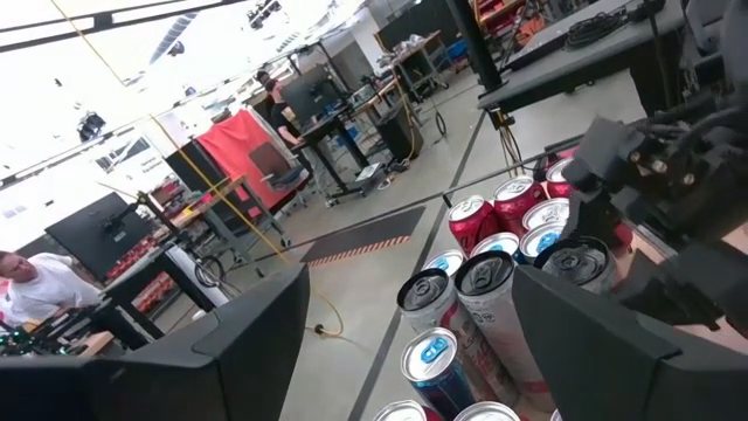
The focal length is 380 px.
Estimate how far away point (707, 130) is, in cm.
22.1
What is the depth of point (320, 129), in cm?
418.1
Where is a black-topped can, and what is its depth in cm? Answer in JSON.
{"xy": [577, 259], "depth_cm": 27.4}
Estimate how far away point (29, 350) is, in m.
2.227
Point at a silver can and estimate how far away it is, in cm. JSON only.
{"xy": [484, 280], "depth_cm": 31.4}
